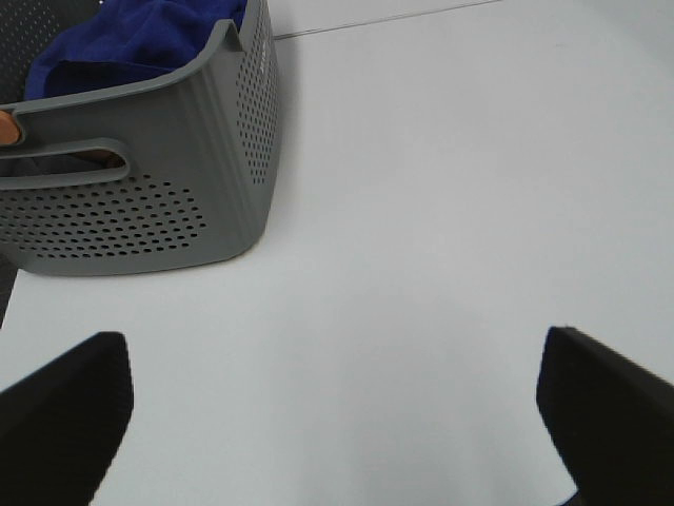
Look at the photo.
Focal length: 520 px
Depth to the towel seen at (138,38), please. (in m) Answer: ~0.500 m.
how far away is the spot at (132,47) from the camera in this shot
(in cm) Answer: ~50.1 cm.
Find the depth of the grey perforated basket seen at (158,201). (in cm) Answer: ~38.2 cm.
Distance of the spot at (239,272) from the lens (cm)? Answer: ~44.9 cm.
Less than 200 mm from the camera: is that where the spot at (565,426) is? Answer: Yep.
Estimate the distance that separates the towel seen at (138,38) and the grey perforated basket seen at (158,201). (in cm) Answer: ~20.9 cm.
